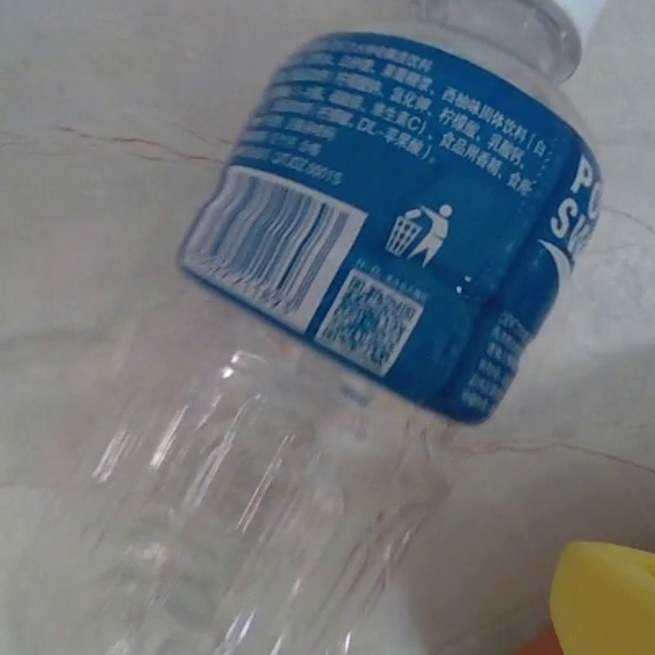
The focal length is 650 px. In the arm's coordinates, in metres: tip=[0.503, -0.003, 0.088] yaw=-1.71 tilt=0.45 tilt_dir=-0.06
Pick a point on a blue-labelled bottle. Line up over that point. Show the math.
Blue-labelled bottle: pixel (388, 236)
Where the gripper would land: (253, 477)
Error right in the picture ≈ 0.020 m
Error up in the picture ≈ 0.048 m
Picture right, in the arm's axes = (cos(yaw), sin(yaw)) = (cos(-1.71), sin(-1.71)) = (-0.139, -0.990)
Picture up, in the arm's axes = (-sin(yaw), cos(yaw)) = (0.990, -0.139)
Move = error right · picture right + error up · picture up = 0.020 · (-0.139, -0.990) + 0.048 · (0.990, -0.139) = (0.045, -0.026) m
Goal = tip + move = (0.503, -0.003) + (0.045, -0.026) = (0.548, -0.029) m
Distance to move = √(0.045² + (-0.026)²) = 0.052 m
Lined up already (within 0.02 m)? 0.052 ≥ 0.02, so no
